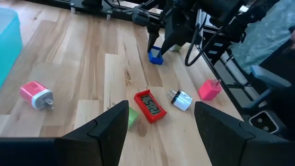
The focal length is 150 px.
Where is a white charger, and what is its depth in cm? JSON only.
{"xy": [180, 100], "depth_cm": 30.2}
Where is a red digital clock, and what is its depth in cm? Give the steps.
Location: (150, 105)
Edges: (141, 92), (159, 119)
Span in pixels = sqrt((159 - 141)^2 + (119 - 92)^2) = 32 px
True span ≈ 6.5 cm
Depth = focal length * true span / span in pixels = 150 * 6.5 / 32 = 30.5 cm
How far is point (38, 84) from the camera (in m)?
0.237
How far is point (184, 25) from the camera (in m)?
0.318
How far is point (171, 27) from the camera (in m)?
0.315
